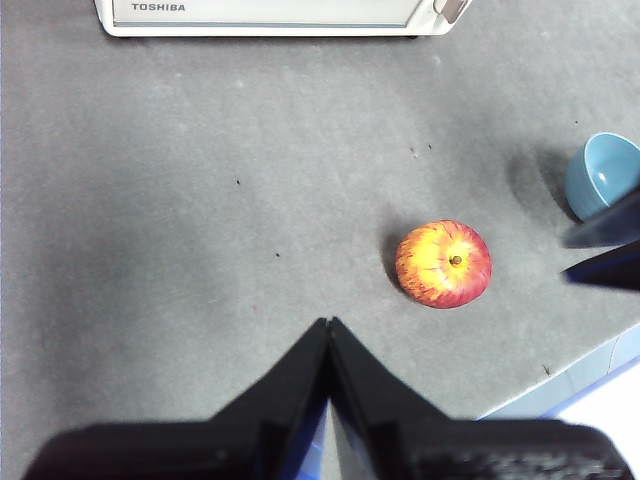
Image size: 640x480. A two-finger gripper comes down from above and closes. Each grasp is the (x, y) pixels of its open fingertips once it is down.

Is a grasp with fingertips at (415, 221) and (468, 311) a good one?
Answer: Yes

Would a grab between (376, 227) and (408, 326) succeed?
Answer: No

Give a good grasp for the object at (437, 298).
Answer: [[411, 221], [468, 313]]

